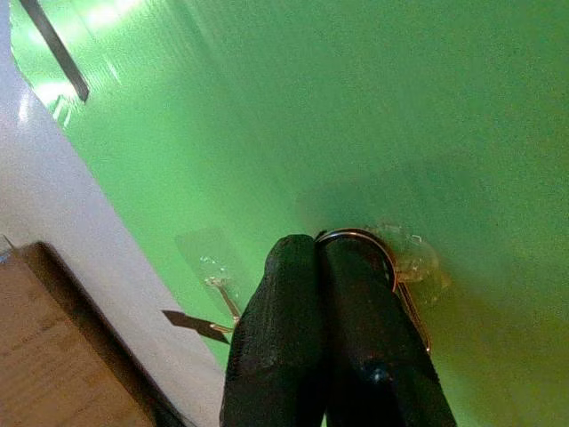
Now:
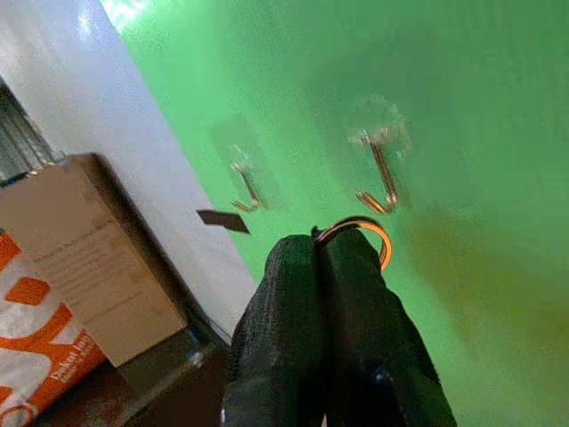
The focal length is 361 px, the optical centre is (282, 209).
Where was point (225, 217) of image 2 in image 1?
[198, 323]
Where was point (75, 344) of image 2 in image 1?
out of view
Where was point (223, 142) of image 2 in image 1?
[194, 252]
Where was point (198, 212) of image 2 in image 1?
[164, 312]
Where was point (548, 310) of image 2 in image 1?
out of view
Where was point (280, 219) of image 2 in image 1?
hidden
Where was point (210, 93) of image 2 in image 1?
[176, 202]
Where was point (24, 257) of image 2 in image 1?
out of view
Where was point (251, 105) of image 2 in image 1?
[228, 220]
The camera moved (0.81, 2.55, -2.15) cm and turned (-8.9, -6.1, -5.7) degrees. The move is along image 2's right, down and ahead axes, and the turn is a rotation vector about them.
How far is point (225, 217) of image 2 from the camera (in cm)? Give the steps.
Same point in image 1: (198, 323)
Lens distortion: small
Without the rotation = (198, 323) rotated by (8.9, 6.1, 5.7) degrees = (232, 256)
Shift in y = 256 − 217 = 39 px
Pixels from centre = 256 − 209 = 47 px
Depth = (focal length × move down − pixels from centre × move ahead) / shift = (361 × 2.55 − 47 × (-2.15)) / 39 = (920.55 − (-101.05)) / 39 = 1021.6 / 39 = 26.2 cm
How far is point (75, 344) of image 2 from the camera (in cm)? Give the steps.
Same point in image 1: out of view, so can't triangulate
Depth by eye ≈ 68.6 cm
